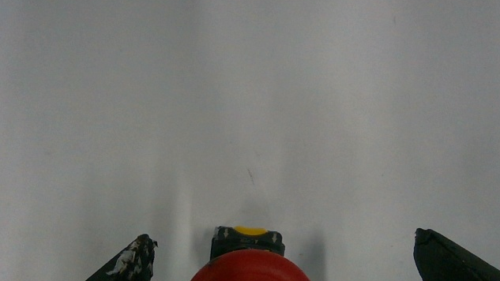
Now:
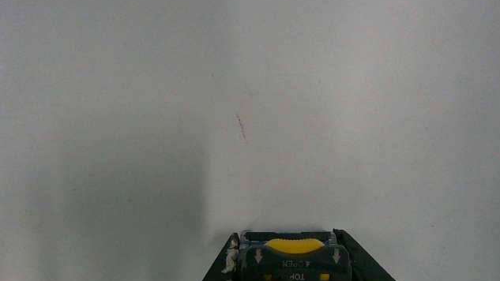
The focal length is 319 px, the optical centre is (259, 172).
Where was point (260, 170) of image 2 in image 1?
[259, 209]
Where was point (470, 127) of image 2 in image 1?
[405, 174]
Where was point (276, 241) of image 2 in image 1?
on the gripper
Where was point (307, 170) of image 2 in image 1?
[292, 209]
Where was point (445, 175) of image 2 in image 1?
[391, 209]
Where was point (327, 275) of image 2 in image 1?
moved
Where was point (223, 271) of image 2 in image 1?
on the gripper
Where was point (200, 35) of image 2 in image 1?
[215, 119]
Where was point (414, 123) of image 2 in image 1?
[366, 173]
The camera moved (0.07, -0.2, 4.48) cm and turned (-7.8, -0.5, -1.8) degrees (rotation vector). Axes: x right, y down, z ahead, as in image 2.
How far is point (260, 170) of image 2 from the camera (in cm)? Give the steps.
Match in image 1: (259, 209)
Lens distortion: small
With the camera's turn undone = (259, 209) rotated by (7.8, 0.5, 1.8) degrees = (261, 165)
Shift in y = 165 - 170 = -5 px, too small to triangulate
Depth ≈ 10.8 cm
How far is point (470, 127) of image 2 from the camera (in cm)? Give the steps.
Match in image 1: (405, 174)
Lens distortion: small
With the camera's turn undone = (405, 174) rotated by (7.8, 0.5, 1.8) degrees = (410, 135)
Shift in x = 410 - 470 = -60 px
Pixels from centre = 410 - 259 = 151 px
Depth = (focal length · move right - pixels from centre · move ahead) / shift = (319 · 0.07 - 151 · 4.48) / (-60) = (22.33 - 676.48) / (-60) = -654.15 / (-60) = 10.9 cm
